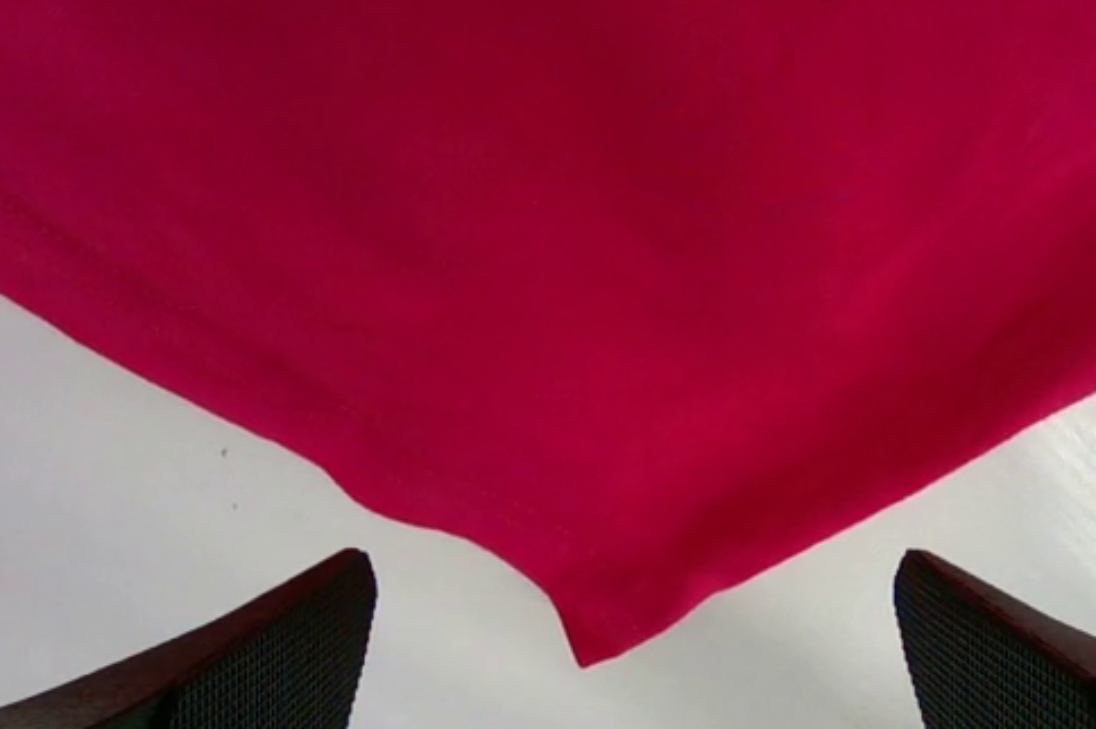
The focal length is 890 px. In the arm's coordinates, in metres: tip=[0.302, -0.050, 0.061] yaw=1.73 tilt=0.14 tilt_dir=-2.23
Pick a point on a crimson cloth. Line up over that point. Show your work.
Crimson cloth: pixel (637, 247)
Spot straight below the gripper: (655, 389)
Error right in the picture ≈ -0.004 m
Error up in the picture ≈ 0.033 m
Picture right, in the arm's axes = (cos(yaw), sin(yaw)) = (cos(1.73), sin(1.73)) = (-0.159, 0.987)
Picture up, in the arm's axes = (-sin(yaw), cos(yaw)) = (-0.987, -0.159)
Move = error right × picture right + error up × picture up = -0.004 × (-0.159, 0.987) + 0.033 × (-0.987, -0.159) = (-0.032, -0.009) m
New position = tip + move = (0.302, -0.050) + (-0.032, -0.009) = (0.270, -0.059) m
Distance to move = √((-0.032)² + (-0.009)²) = 0.033 m
Lined up already (within 0.02 m)? 0.033 ≥ 0.02, so no
